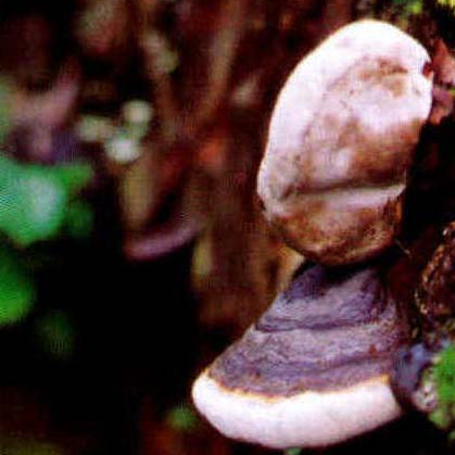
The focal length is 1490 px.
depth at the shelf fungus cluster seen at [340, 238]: 0.456 metres.
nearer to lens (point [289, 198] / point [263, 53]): Point [289, 198].
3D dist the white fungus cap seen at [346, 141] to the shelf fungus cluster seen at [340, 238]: 0.032 metres.
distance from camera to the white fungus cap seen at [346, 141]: 0.438 metres.
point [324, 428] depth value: 0.427 metres.
